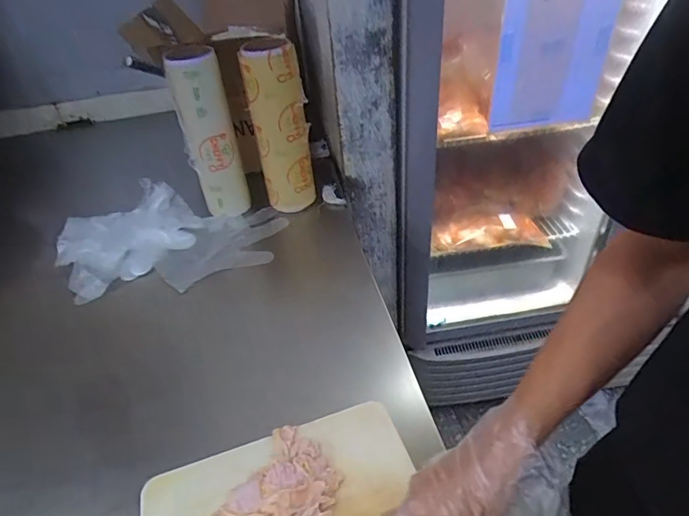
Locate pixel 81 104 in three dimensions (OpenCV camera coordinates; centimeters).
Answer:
(-82.2, -47.9, 147.1)

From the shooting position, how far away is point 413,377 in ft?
4.383

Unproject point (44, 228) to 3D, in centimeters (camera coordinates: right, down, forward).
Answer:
(-105.4, -10.2, 165.3)

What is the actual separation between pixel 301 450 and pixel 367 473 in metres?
0.081

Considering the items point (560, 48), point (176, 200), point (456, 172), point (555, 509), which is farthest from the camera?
point (456, 172)

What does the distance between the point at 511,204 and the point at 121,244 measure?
94.3 centimetres

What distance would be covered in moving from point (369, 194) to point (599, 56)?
1.674ft

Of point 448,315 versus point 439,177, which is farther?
point 448,315

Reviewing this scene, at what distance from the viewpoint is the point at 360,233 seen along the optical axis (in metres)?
1.098

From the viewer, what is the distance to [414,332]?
1.308 meters

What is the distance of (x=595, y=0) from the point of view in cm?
80.5

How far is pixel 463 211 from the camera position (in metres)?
1.259

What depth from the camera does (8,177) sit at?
150.7cm

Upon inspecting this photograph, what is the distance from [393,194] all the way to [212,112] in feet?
1.394

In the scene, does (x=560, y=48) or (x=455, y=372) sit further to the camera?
(x=455, y=372)

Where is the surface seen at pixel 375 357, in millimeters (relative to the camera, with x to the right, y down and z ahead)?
(83, 266, 1250)

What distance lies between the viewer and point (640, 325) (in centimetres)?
40.8

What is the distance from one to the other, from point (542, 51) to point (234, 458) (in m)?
0.820

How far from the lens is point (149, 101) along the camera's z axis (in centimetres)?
144.9

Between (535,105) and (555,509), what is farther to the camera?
(535,105)

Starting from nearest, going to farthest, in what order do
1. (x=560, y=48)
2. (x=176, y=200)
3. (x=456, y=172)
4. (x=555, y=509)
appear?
1. (x=555, y=509)
2. (x=560, y=48)
3. (x=176, y=200)
4. (x=456, y=172)

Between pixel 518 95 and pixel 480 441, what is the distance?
69.1cm

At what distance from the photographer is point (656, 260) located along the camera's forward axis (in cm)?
40.6
